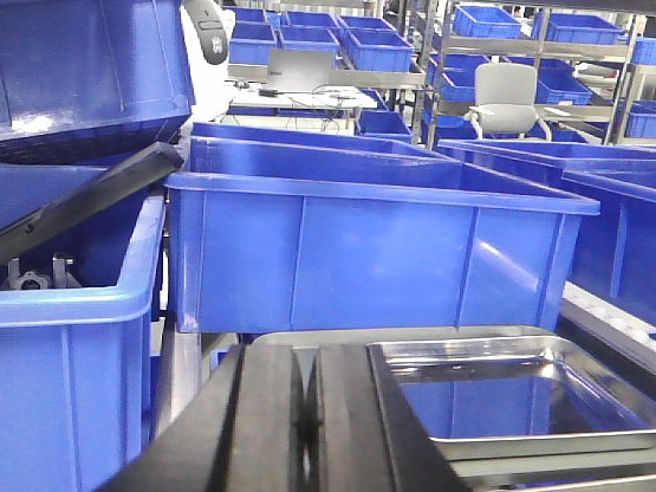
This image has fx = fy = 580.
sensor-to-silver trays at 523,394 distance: 617mm
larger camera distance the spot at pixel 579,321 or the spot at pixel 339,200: the spot at pixel 579,321
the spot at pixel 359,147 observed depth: 1037mm
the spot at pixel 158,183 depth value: 622mm
